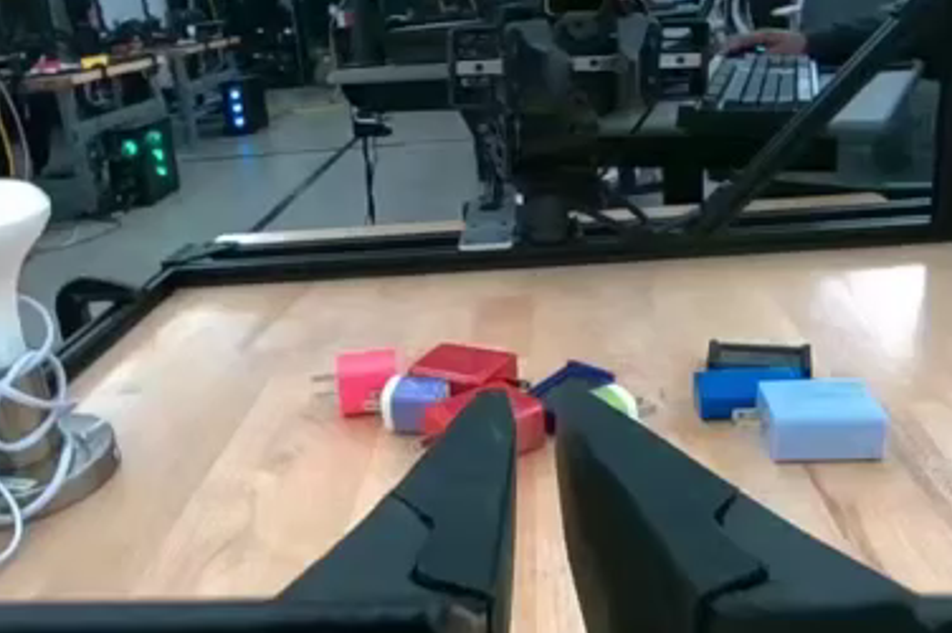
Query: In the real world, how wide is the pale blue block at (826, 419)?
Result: My estimate is 6.0 centimeters.
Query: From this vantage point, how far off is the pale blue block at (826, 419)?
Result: I'd estimate 41.6 centimeters.
